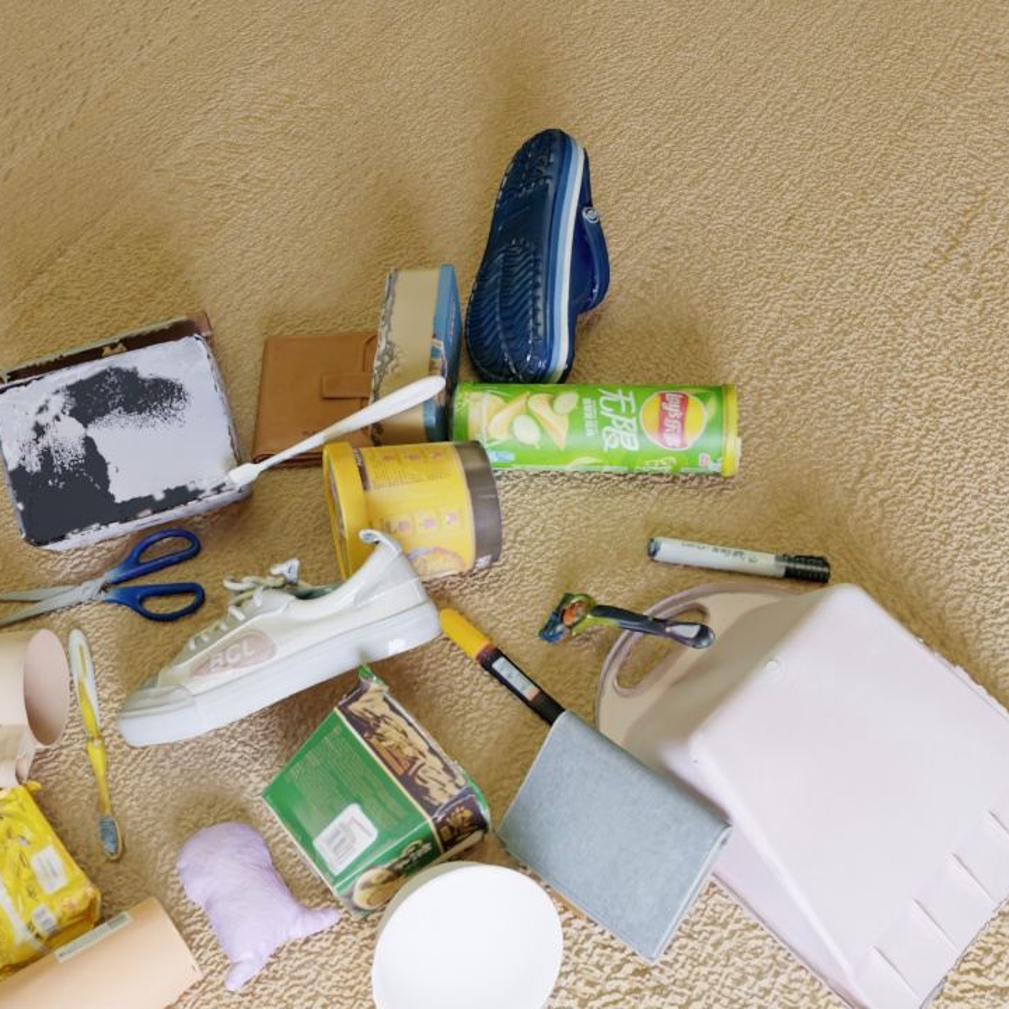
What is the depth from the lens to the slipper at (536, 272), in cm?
109.1
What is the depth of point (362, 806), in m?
0.757
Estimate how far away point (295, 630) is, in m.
0.823
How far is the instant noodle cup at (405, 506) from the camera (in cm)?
94.3
